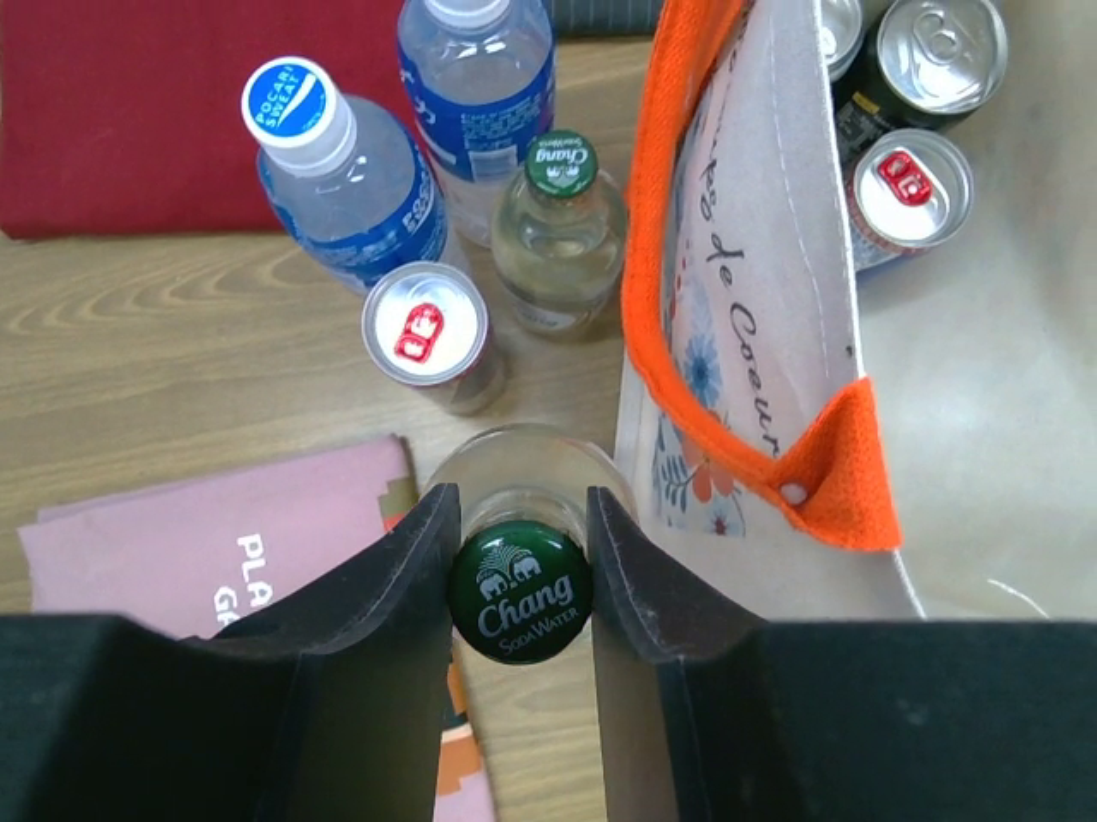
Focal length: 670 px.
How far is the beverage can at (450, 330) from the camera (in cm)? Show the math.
Real span ≈ 4.9 cm
Opposite edges: (386, 373), (486, 307)
Span in pixels = √((486 - 386)² + (373 - 307)²) = 120 px
Depth = focal length × real span / span in pixels = 670 × 4.9 / 120 = 27.4 cm
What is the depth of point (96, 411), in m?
0.405
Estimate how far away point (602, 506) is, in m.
0.133
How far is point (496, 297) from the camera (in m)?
0.412
